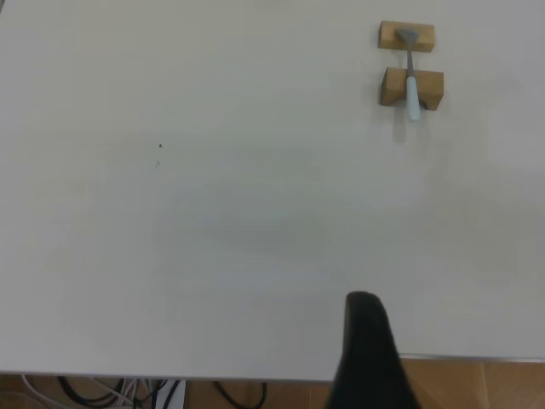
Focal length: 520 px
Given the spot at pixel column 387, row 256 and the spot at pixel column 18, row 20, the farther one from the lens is the spot at pixel column 18, row 20.
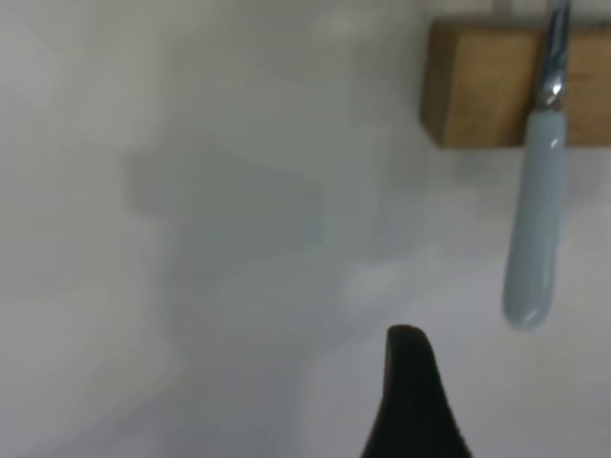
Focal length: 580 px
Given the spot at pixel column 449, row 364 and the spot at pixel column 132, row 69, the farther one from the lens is the spot at pixel column 449, row 364.
